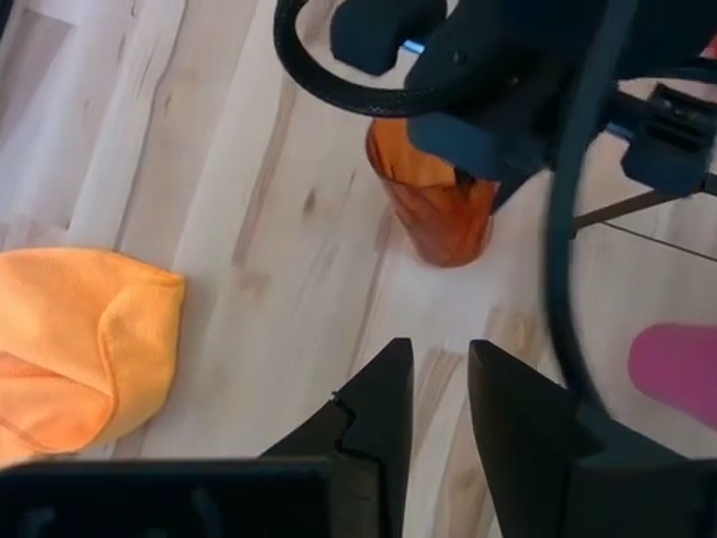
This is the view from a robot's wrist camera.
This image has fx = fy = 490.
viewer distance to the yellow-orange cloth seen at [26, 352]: 37 cm
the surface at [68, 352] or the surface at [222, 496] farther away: the surface at [68, 352]
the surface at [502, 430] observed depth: 8 cm
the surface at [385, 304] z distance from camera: 42 cm
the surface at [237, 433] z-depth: 41 cm
